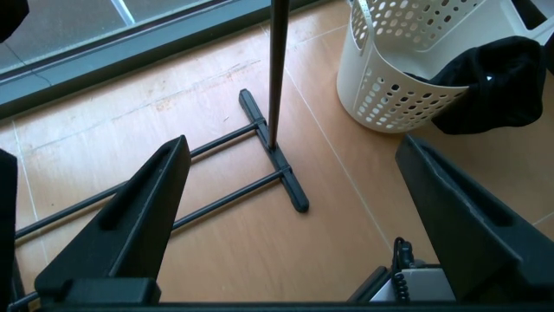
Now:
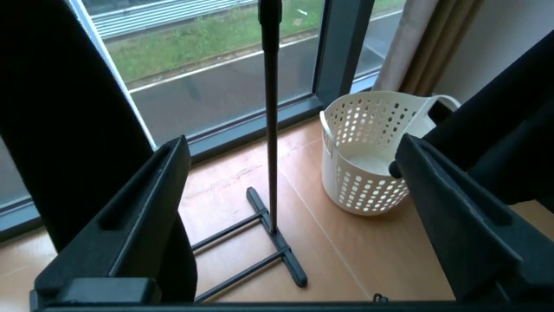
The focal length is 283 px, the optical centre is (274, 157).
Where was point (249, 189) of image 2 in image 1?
[243, 91]
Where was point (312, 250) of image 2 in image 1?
[316, 170]
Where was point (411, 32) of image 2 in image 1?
out of view
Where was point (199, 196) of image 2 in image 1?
[179, 97]
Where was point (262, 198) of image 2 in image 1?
[259, 105]
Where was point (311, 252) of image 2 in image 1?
[315, 172]
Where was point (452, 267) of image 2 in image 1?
on the gripper
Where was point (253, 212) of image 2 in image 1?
[247, 122]
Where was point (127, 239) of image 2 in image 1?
on the gripper
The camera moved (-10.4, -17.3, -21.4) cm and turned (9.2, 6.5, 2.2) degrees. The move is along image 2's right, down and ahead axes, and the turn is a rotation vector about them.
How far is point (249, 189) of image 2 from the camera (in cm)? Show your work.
In image 1: (243, 91)
Lens distortion: small
Without the rotation = (243, 91) rotated by (-9.2, -6.5, -2.2) degrees = (209, 139)
Disparity in y = 139 − 189 = -50 px
Pixels from centre = 139 − 157 = -18 px
Depth = (focal length × move down − pixels from centre × move ahead) ÷ disparity = (283 × (-17.3) − (-18) × (-21.4)) ÷ (-50) = (-4895.9 − 385.2) ÷ (-50) = -5281.1 ÷ (-50) = 105.6 cm
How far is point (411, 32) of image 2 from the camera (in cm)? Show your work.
In image 1: out of view, so can't triangulate
Estimated depth ≈ 100.6 cm
